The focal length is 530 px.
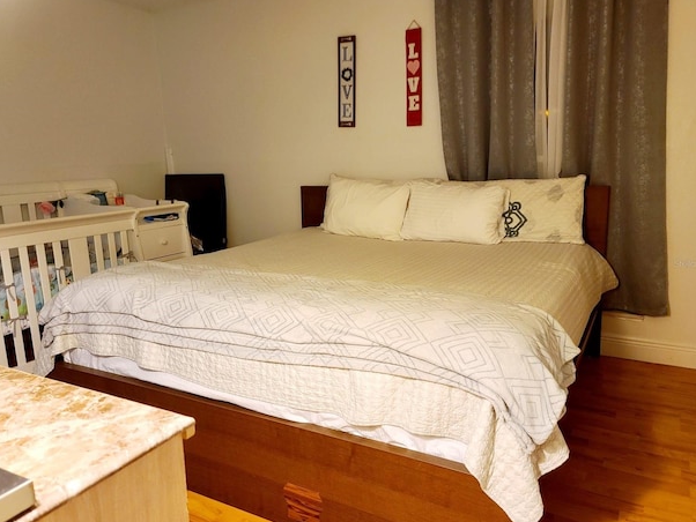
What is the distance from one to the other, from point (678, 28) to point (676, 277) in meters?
1.22

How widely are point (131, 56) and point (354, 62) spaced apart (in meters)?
1.73

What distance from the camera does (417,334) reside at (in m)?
1.37

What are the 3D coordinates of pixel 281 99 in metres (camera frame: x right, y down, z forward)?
(-0.46, -1.11, 3.65)

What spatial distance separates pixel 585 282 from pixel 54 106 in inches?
129

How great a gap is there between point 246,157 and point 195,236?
0.72 m

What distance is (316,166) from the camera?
11.8ft

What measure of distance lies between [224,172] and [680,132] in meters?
2.91

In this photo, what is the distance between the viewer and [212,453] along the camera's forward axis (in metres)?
1.72

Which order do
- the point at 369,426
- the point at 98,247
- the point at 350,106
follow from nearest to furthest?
1. the point at 369,426
2. the point at 98,247
3. the point at 350,106

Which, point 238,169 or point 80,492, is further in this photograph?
point 238,169

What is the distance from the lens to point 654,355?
9.34 feet

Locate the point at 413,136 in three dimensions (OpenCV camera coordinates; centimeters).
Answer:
(40, -76, 324)

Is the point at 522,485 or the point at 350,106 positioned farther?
the point at 350,106

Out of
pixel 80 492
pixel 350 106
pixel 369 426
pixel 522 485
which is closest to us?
pixel 80 492

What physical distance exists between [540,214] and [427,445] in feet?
5.32

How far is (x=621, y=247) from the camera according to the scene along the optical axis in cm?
276

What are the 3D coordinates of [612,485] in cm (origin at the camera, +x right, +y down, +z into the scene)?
(92, 78, 183)

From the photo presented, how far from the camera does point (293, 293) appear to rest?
1682mm

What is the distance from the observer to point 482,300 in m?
1.55

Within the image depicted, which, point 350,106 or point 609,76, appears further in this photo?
point 350,106

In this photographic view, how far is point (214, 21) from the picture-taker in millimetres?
3803

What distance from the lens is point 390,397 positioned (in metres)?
1.40
